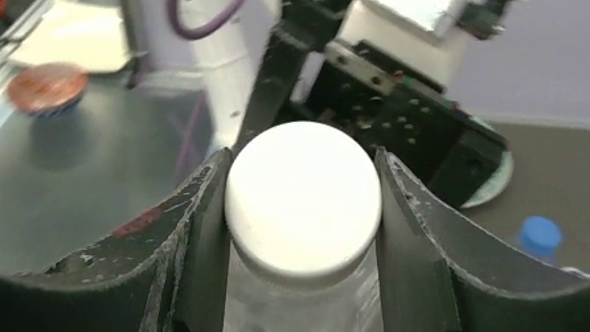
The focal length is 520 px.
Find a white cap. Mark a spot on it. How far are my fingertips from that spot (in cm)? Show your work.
Where the fingertips would meet: at (308, 163), depth: about 14.9 cm
White cap: at (302, 195), depth: about 12.3 cm
Forward = object depth - fingertip depth = 12.3 - 14.9 = -2.6 cm
Right of the fingertips: about -0.1 cm
Down from the fingertips: about 0.4 cm
Distance = sqrt(forward^2 + right^2 + down^2) = sqrt((-2.6)^2 + (-0.1)^2 + 0.4^2) = 2.6 cm
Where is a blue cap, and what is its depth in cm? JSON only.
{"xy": [540, 237], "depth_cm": 45.8}
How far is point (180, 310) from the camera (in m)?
0.083
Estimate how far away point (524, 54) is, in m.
0.897
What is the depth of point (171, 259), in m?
0.079
